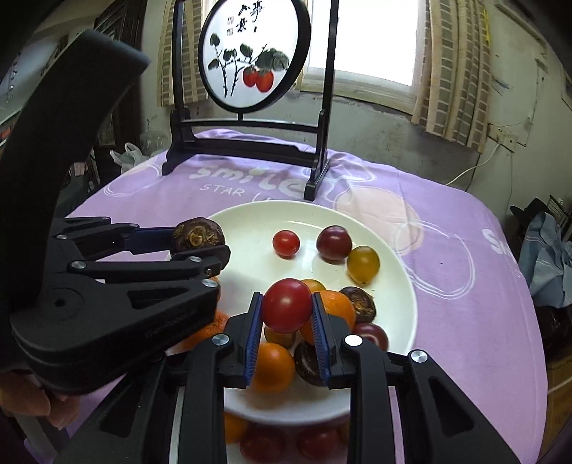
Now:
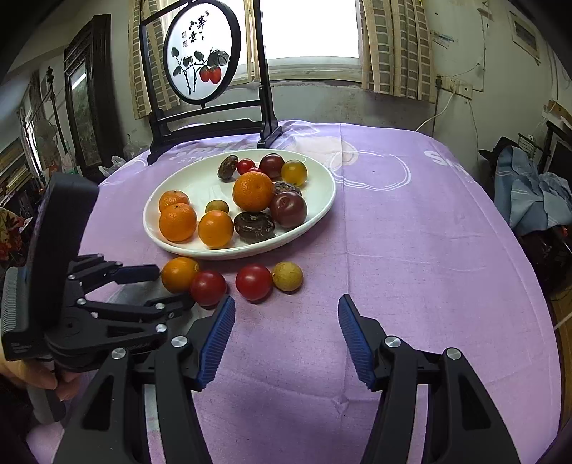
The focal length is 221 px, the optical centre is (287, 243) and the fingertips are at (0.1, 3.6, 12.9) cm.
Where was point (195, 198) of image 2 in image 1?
[232, 261]
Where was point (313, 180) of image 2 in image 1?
[383, 276]
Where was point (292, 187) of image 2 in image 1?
[366, 297]
